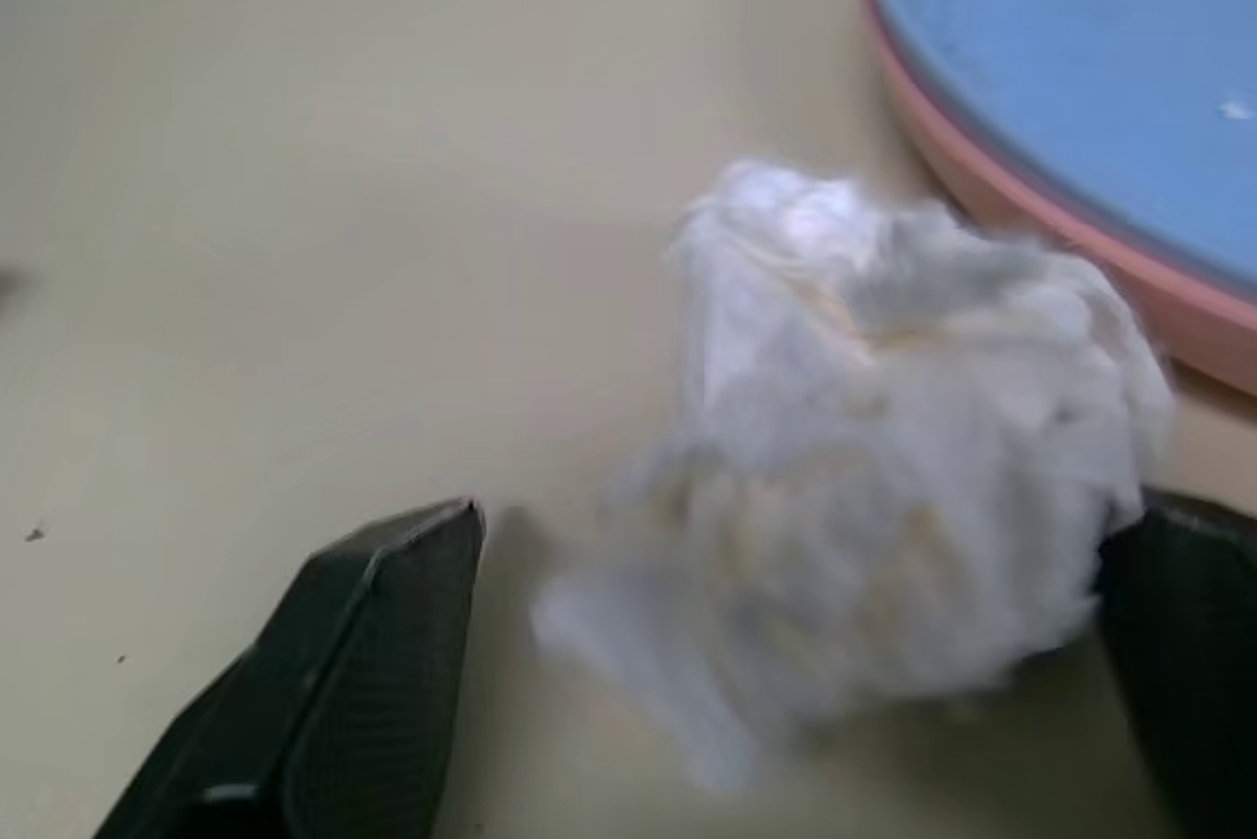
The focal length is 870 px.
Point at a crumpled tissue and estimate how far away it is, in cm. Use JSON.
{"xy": [881, 472], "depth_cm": 7.2}
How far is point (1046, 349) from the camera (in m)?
0.078
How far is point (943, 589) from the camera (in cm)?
7.2
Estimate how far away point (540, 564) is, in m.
0.108
